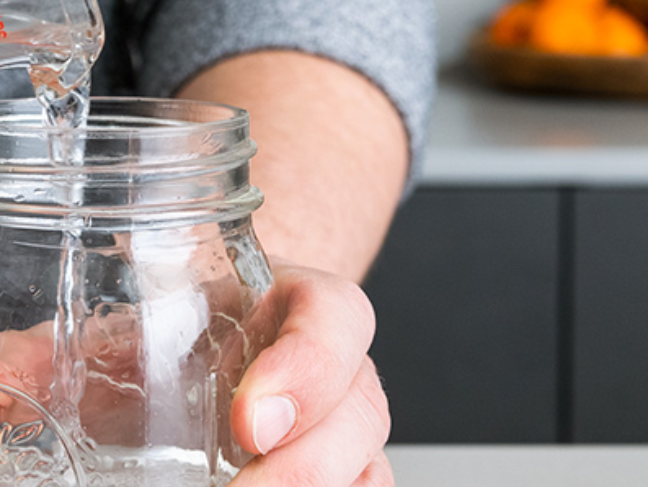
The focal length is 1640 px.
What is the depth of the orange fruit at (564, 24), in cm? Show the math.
Edges: (529, 28), (599, 28)
Real size ≈ 9.1 cm
Apparent size = 599 − 529 = 70 px
Depth = focal length × real size ÷ apparent size = 1640 × 9.1 ÷ 70 = 213.2 cm
